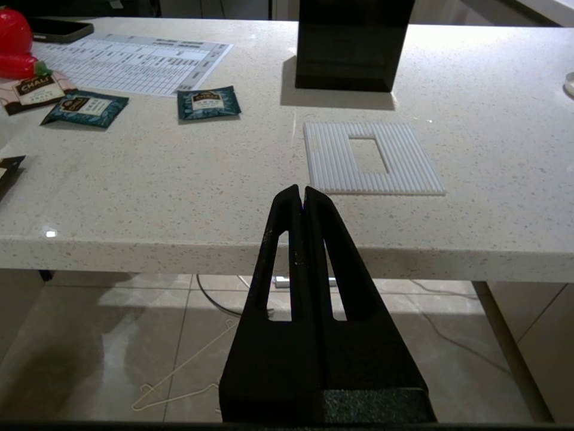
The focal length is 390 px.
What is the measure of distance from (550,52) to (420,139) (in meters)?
0.42

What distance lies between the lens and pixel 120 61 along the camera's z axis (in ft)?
1.95

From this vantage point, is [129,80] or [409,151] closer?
[409,151]

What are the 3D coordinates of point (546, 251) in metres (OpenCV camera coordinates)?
(0.213, 0.029, 0.330)

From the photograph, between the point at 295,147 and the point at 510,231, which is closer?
the point at 510,231

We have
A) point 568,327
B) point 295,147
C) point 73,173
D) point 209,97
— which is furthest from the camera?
point 568,327

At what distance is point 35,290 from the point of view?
125.2 centimetres

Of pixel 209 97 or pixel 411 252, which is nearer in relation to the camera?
pixel 411 252

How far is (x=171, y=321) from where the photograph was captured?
1.23 m

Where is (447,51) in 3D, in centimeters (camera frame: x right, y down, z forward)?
(27.1, -27.8, 67.9)

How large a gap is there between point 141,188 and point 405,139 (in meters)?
0.29

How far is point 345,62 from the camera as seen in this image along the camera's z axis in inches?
20.36

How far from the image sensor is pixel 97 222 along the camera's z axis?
327 millimetres

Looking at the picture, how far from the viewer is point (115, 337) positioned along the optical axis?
1.17 metres

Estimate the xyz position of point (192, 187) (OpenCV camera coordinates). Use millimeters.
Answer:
(-90, -27, 369)

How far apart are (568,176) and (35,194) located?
0.53m

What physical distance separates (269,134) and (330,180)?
0.346 ft

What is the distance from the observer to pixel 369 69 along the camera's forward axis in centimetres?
52.3

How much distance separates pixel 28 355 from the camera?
111.8cm

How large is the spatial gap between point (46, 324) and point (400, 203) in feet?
4.10

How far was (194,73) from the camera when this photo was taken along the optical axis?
568 mm

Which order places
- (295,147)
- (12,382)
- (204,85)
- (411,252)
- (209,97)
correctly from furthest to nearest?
(12,382), (204,85), (209,97), (295,147), (411,252)

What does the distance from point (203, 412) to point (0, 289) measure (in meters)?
0.69
